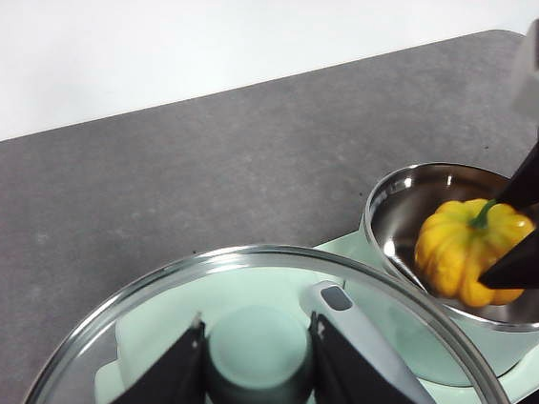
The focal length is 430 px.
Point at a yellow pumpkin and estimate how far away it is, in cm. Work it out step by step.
Pixel: (466, 235)
Endpoints: (462, 302), (481, 199)
Apparent span = sqrt((481 - 462)**2 + (302 - 199)**2) = 105 px
Actual span ~ 7.4 cm
Distance = focal length * actual span / apparent span = 430 * 7.4 / 105 = 30.3 cm
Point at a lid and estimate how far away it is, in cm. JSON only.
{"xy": [218, 286], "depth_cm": 17.9}
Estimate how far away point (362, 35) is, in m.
0.745
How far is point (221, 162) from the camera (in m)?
0.569
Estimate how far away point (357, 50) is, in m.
0.763
